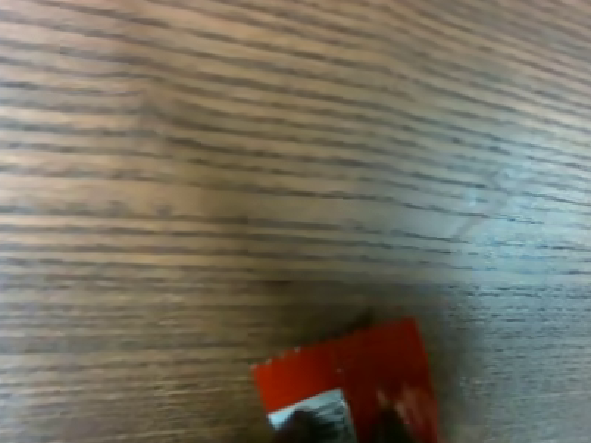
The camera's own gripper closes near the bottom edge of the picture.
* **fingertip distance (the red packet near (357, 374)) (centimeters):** 1.4
